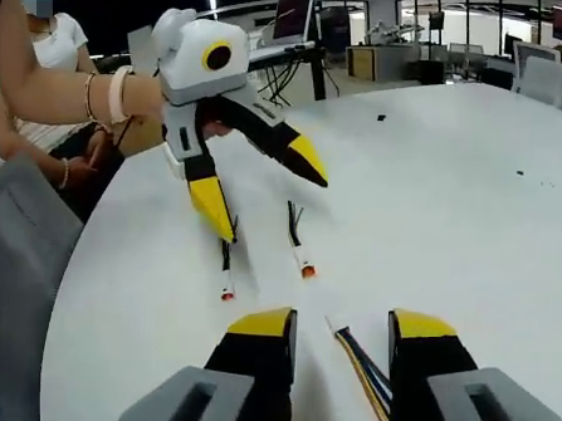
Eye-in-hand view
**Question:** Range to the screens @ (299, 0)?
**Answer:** 503 mm

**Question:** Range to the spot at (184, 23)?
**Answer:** 174 mm

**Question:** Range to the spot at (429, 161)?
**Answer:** 295 mm

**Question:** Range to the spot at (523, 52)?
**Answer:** 1078 mm

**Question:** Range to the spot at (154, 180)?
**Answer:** 407 mm

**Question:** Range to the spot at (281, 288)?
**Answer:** 190 mm

